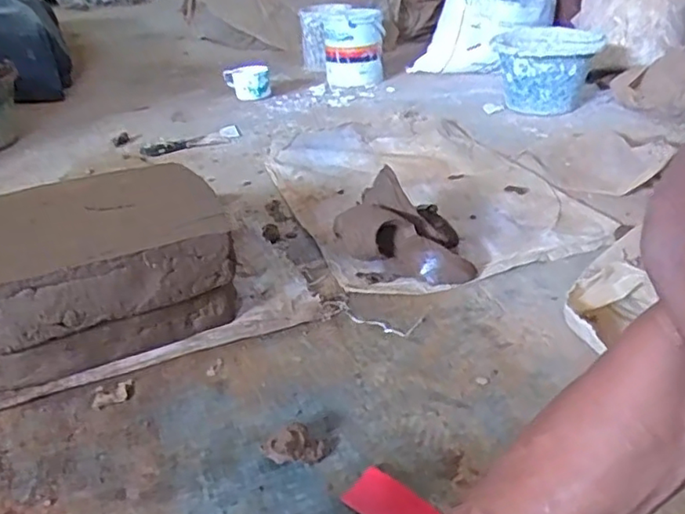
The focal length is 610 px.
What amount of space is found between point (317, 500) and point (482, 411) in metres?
0.194

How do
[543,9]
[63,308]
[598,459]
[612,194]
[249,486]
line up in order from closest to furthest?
[598,459] < [249,486] < [63,308] < [612,194] < [543,9]

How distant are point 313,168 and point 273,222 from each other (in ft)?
0.710

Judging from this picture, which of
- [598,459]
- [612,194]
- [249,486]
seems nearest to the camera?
[598,459]

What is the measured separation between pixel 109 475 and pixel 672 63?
142.8cm

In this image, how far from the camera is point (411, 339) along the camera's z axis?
29.19 inches

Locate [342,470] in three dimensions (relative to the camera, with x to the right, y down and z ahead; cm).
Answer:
(0.0, 20.2, 58.1)

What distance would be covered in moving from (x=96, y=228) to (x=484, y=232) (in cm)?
56.6

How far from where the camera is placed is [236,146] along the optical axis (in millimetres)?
1345

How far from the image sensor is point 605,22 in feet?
5.013

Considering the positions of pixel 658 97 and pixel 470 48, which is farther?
pixel 470 48

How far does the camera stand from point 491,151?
1253 mm

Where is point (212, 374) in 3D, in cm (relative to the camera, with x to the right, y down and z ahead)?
(-14.8, 13.3, 70.0)

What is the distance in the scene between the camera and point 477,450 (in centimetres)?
59.4

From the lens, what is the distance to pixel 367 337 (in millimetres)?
752

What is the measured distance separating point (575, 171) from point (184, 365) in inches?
29.85

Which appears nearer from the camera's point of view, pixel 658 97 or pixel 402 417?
pixel 402 417

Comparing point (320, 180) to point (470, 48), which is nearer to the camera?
point (320, 180)

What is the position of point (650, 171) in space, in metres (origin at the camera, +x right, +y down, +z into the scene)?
(0.507, -0.140, 1.012)

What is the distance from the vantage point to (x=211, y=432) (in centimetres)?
63.0

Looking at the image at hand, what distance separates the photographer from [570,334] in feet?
2.375

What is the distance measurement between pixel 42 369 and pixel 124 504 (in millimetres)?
208

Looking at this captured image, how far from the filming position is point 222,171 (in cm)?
120.5
